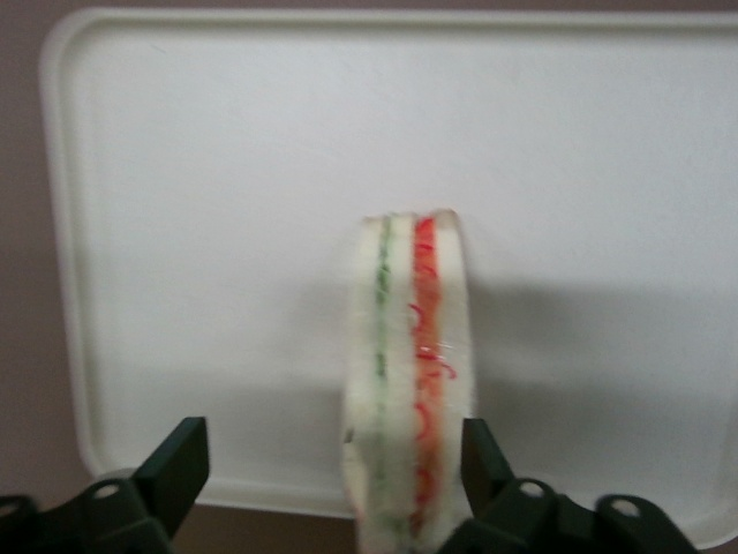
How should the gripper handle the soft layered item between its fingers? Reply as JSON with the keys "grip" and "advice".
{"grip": "gentle", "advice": "Close slowly on both sides and use light force so the soft layers aren't squashed."}
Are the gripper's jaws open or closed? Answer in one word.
Open
By how much should the gripper move forward to bring its tips level with the tray located at (209, 231), in centimeters? Format: JSON
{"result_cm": 8.7}
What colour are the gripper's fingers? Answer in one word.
Black
how much sideways and how much vertical for the gripper to target the tray located at (209, 231)
Use centimeters. Format: JSON Use signs: + is right and up.
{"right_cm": -7.4, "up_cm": 6.6}
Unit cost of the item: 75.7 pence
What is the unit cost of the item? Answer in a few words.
75.7 pence
